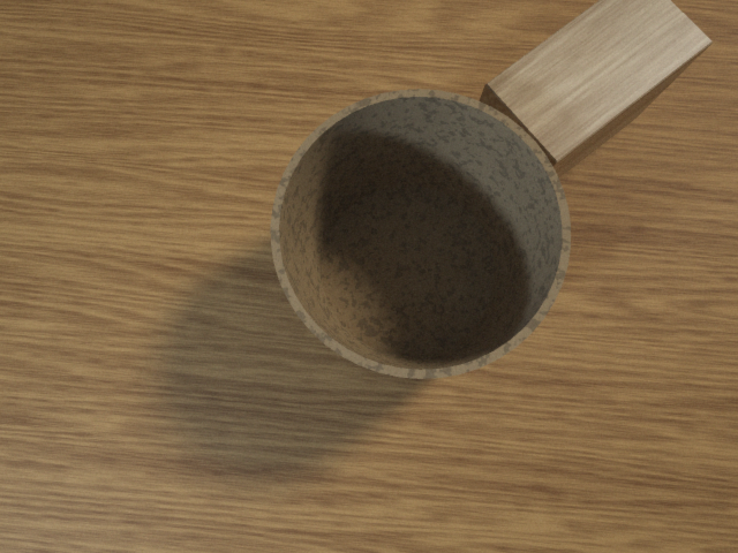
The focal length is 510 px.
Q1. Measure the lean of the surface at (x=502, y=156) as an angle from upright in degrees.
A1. 2

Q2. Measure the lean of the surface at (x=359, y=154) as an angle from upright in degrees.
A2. 4

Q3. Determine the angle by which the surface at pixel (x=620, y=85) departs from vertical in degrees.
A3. 90

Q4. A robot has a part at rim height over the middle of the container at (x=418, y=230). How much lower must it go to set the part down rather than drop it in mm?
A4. 86

